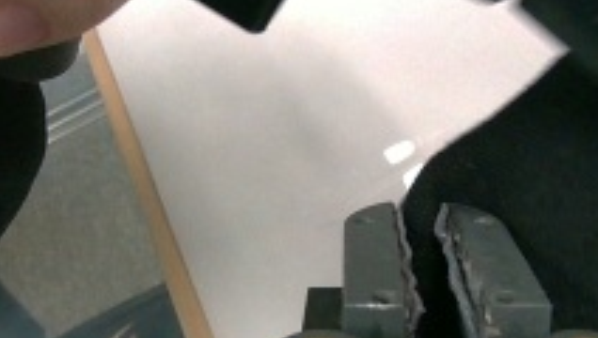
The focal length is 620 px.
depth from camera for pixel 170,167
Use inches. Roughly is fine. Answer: 8
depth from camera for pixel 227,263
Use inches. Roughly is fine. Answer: 7
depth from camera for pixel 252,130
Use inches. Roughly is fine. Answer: 8
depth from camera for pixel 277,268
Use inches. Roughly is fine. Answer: 6
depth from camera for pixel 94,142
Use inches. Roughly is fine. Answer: 8
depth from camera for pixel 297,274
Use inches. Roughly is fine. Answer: 6
